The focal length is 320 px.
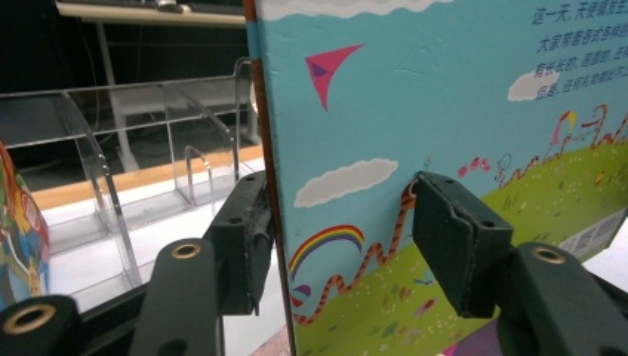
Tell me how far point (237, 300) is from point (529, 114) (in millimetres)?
119

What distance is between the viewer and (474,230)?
0.068 metres

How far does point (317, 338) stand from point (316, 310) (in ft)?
0.044

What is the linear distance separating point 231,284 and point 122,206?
308 millimetres

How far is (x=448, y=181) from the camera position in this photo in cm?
9.0

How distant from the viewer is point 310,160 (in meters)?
0.077

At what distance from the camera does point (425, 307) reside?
145 mm

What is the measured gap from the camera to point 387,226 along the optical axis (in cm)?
9.9

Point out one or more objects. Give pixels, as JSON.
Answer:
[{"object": "clear rack", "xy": [135, 149]}]

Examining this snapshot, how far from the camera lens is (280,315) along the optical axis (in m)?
0.242

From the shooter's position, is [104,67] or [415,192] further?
[104,67]

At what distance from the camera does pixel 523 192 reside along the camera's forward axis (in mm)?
151

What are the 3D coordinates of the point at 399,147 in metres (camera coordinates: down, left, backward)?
(-0.009, -0.023, -0.089)

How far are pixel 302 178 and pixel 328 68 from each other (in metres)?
0.026

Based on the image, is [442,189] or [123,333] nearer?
[123,333]

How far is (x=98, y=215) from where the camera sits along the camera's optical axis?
0.310 m

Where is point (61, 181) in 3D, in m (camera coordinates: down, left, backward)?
(0.014, 1.176, -1.480)

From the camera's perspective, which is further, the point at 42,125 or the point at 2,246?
the point at 42,125
